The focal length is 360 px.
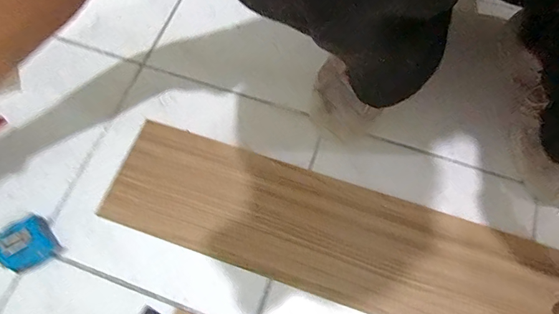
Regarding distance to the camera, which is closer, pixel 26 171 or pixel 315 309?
pixel 315 309

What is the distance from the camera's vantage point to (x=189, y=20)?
1.976 feet

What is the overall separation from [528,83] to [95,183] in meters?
0.605

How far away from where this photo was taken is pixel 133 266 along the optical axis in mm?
459

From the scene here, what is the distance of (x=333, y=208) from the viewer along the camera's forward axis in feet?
1.615

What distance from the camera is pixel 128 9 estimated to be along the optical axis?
0.625m

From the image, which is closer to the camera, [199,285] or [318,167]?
[199,285]

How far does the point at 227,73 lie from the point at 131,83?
0.151 meters

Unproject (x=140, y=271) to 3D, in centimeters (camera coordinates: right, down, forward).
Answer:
(-17.5, 14.4, 45.7)

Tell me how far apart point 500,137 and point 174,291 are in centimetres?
47.8

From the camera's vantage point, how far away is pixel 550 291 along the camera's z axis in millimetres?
443

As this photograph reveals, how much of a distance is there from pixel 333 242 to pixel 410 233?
4.02 inches

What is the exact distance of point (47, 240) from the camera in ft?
1.516

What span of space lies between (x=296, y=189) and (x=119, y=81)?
1.062ft

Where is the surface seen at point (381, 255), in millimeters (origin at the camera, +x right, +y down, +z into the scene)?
(131, 126, 465)

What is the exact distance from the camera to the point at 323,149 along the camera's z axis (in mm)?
516

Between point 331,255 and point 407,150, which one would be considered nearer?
point 331,255

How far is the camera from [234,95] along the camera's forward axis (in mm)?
549

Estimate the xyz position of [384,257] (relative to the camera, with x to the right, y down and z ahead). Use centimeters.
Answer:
(13.4, 12.8, 46.3)

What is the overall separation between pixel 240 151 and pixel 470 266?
33.5 centimetres

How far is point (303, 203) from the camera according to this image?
494 millimetres
